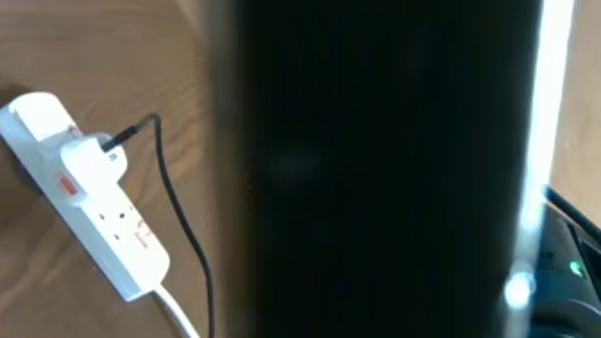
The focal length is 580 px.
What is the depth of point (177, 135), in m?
0.727
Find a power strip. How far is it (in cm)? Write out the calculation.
Position in the image: (76, 170)
Edge pixels: (26, 94), (161, 277)
Span in the image = sqrt((161 - 26)^2 + (277 - 94)^2) = 227 px
Actual span ≈ 20.3 cm
Distance from the camera = focal length * actual span / span in the image = 580 * 20.3 / 227 = 51.9 cm
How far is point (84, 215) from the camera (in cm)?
50.8
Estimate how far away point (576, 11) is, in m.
0.783
